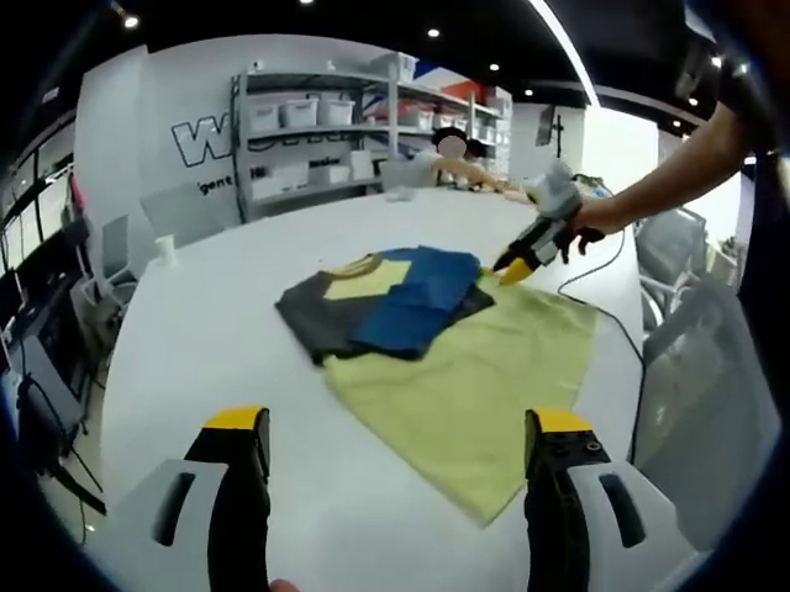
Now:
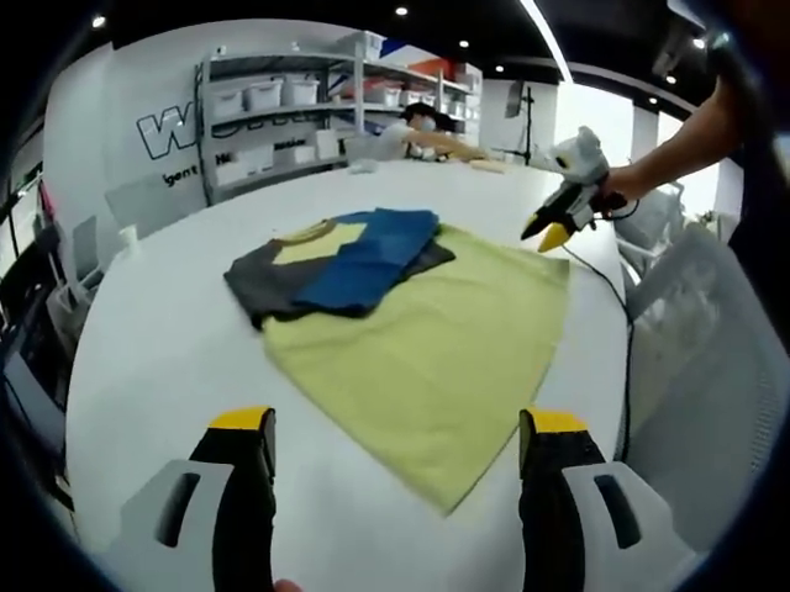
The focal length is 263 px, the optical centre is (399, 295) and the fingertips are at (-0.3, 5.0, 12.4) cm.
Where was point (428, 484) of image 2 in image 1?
[471, 503]
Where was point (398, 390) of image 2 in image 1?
[448, 426]
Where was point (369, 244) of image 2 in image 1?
[417, 286]
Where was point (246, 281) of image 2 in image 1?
[301, 315]
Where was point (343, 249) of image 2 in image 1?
[393, 290]
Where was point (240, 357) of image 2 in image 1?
[298, 388]
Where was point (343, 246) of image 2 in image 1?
[393, 287]
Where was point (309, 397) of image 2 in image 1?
[372, 431]
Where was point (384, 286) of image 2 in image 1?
[434, 331]
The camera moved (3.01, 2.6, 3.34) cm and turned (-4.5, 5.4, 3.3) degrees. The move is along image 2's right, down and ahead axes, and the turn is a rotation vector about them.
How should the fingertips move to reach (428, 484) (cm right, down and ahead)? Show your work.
Match in image 1: (471, 503)
Lens distortion: too large to triangulate
Depth by eye ≈ 12.7 cm
Right of the camera ≈ 1.7 cm
Down from the camera ≈ 11.4 cm
Offset = (right, down, depth) − fingertips = (1.7, 11.4, 12.7) − (-0.3, 5.0, 12.4) = (2.0, 6.4, 0.3) cm
Between the fingers? no
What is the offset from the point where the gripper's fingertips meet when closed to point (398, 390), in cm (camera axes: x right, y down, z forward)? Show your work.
Match in image 1: (448, 426)
Lens distortion: too large to triangulate
Depth by eye ≈ 18.6 cm
Right of the camera ≈ -0.1 cm
Down from the camera ≈ 7.0 cm
Offset = (right, down, depth) − fingertips = (-0.1, 7.0, 18.6) − (-0.3, 5.0, 12.4) = (0.2, 2.0, 6.2) cm
Between the fingers? no
